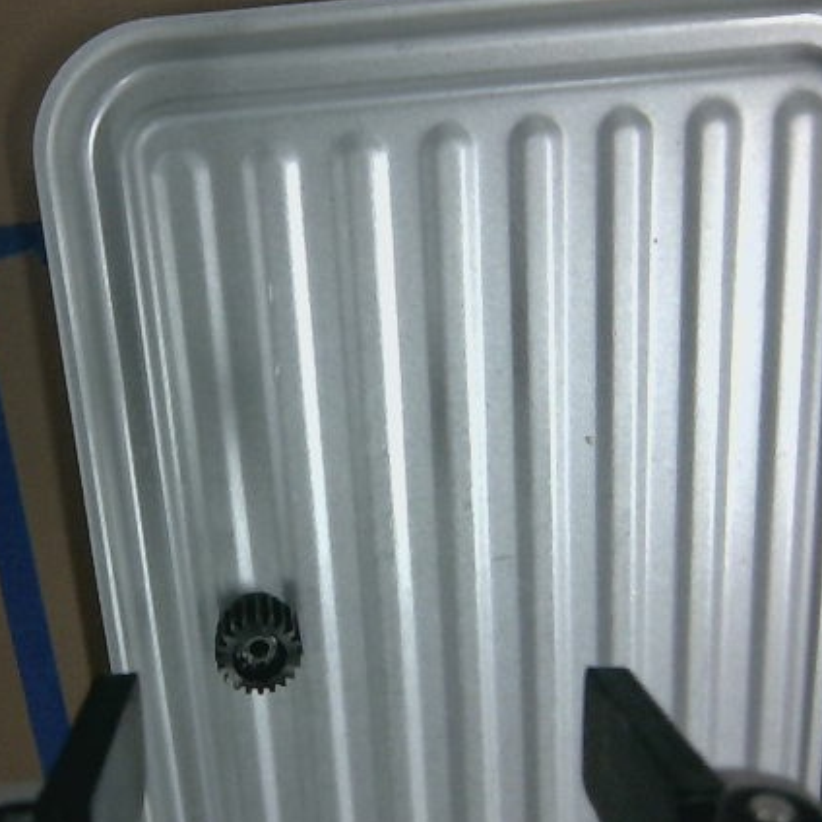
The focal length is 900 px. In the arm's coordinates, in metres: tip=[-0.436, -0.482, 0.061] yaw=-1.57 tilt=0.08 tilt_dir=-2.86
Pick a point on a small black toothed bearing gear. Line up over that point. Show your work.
Small black toothed bearing gear: pixel (256, 632)
Going straight down, the gripper lands at: (333, 558)
Offset right in the picture: about -0.020 m
Offset up in the picture: about -0.015 m
Picture right, in the arm's axes = (cos(yaw), sin(yaw)) = (cos(-1.57), sin(-1.57)) = (0.001, -1.000)
Picture up, in the arm's axes = (-sin(yaw), cos(yaw)) = (1.000, 0.001)
Move = offset right * picture right + offset up * picture up = -0.020 * (0.001, -1.000) + (-0.015) * (1.000, 0.001) = (-0.015, 0.020) m
Goal = tip + move = (-0.436, -0.482) + (-0.015, 0.020) = (-0.451, -0.462) m
Distance to move = sqrt((-0.015)^2 + 0.020^2) = 0.025 m
Lined up to begin with (within 0.02 m)? 0.025 >= 0.02, so no
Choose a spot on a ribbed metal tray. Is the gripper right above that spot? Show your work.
Ribbed metal tray: pixel (464, 295)
Going straight down, the gripper lands at: (333, 558)
Offset right in the picture: about 0.032 m
Offset up in the picture: about 0.066 m
Picture right, in the arm's axes = (cos(yaw), sin(yaw)) = (cos(-1.57), sin(-1.57)) = (0.001, -1.000)
Picture up, in the arm's axes = (-sin(yaw), cos(yaw)) = (1.000, 0.001)
Move = offset right * picture right + offset up * picture up = 0.032 * (0.001, -1.000) + 0.066 * (1.000, 0.001) = (0.066, -0.032) m
Goal = tip + move = (-0.436, -0.482) + (0.066, -0.032) = (-0.370, -0.514) m
Distance to move = sqrt(0.066^2 + (-0.032)^2) = 0.073 m
Lined up (within 0.02 m)? 0.073 >= 0.02, so no
